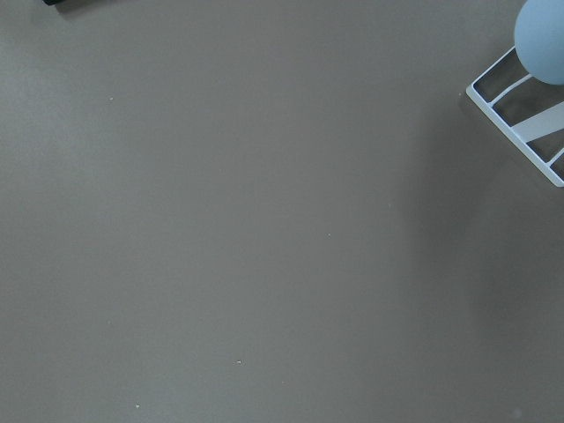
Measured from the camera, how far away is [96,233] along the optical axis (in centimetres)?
41.1

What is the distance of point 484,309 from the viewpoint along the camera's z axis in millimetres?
389

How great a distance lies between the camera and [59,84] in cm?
42.1

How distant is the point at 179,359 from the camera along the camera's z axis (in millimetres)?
400

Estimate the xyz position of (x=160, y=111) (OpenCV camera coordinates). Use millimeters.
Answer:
(-123, -104, 414)

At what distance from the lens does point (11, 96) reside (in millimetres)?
423

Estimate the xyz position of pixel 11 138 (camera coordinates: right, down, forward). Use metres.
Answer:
(-0.279, -0.077, 0.421)

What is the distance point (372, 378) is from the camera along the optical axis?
390 millimetres

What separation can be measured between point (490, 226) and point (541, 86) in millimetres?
146

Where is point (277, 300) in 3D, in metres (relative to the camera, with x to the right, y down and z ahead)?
(-0.005, 0.085, 0.398)

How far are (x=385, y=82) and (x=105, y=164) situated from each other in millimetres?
292

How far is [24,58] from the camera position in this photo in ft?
1.392

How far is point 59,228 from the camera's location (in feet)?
1.355

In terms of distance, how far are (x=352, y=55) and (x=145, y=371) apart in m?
0.373

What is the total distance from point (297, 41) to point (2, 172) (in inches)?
12.97

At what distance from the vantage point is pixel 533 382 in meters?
0.383

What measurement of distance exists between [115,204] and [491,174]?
371 millimetres

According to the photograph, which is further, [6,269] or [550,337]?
[6,269]

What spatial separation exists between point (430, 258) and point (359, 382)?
0.137 m
